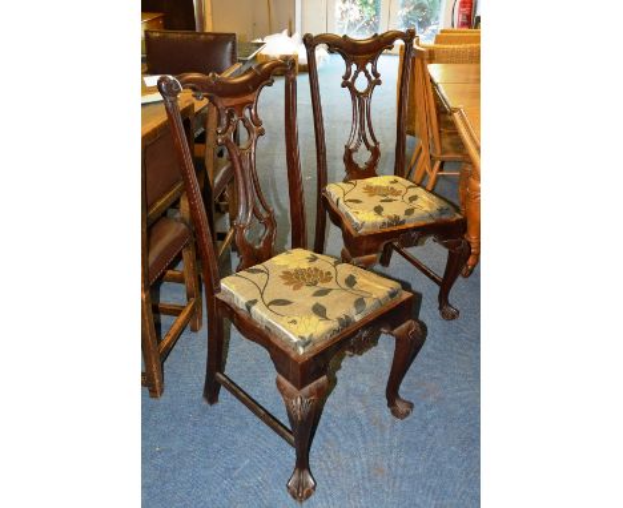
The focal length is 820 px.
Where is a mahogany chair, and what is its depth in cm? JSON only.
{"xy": [286, 279], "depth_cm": 229.9}
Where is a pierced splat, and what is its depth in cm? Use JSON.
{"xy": [244, 153], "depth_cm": 228.2}
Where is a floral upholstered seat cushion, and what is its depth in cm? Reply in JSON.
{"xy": [306, 295], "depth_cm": 223.3}
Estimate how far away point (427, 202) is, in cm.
279.2
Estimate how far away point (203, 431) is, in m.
2.48
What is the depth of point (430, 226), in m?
2.75
